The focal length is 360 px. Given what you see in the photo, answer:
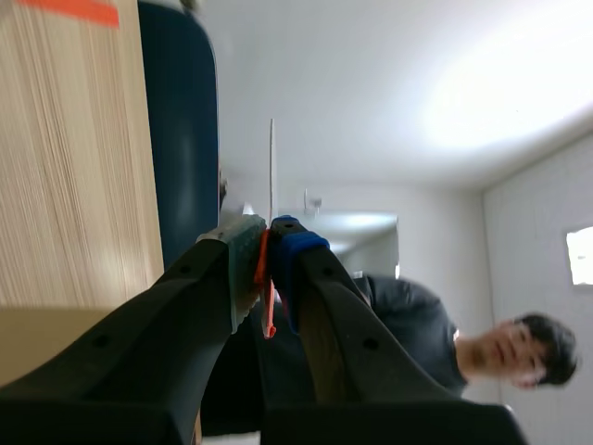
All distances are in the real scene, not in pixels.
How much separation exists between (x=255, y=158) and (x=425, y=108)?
1.11 metres

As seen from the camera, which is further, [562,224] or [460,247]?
[460,247]

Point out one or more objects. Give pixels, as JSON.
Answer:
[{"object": "person", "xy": [445, 348]}, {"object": "white disc", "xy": [271, 167]}]

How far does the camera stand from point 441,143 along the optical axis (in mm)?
2122

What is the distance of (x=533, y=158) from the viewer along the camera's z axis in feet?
7.46

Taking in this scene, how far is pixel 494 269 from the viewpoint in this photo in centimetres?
271.3

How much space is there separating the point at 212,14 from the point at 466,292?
8.222 ft

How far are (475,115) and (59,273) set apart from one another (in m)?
1.93

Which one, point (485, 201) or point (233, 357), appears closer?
point (233, 357)

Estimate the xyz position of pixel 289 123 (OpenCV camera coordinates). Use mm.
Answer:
(-67, -513, 1928)

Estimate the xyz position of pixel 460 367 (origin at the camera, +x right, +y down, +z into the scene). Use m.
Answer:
(0.468, 0.434, 1.060)

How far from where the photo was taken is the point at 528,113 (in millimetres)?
1765

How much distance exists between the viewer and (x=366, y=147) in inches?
86.97

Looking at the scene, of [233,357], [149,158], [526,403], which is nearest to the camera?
[149,158]

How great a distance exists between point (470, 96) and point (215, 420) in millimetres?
1658

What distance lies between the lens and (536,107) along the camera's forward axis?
170.7 cm

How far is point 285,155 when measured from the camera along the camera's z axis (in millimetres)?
2346

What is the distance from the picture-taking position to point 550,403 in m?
2.13
